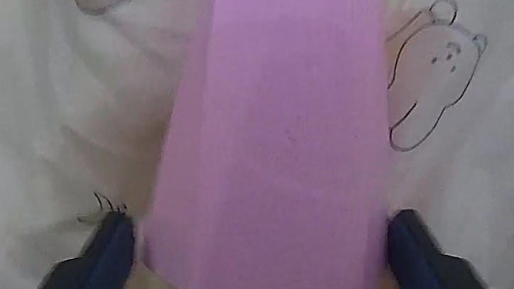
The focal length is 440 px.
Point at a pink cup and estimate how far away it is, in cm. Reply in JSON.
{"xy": [272, 185], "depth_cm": 9.6}
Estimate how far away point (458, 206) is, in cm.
11.9
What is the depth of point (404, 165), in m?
0.128
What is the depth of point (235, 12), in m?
0.105
